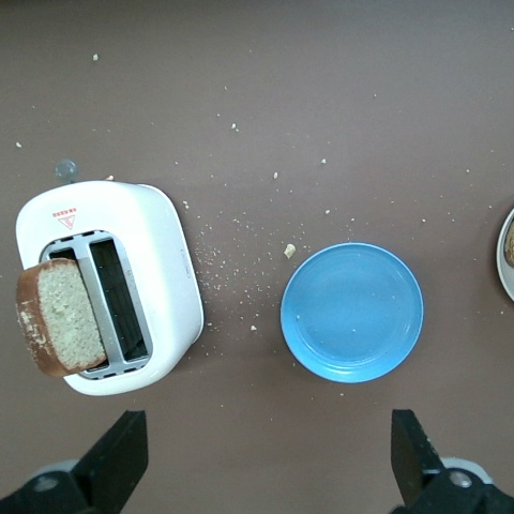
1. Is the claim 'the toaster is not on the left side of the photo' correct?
no
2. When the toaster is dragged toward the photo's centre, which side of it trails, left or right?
left
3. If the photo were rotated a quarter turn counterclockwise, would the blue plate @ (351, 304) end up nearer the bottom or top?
top
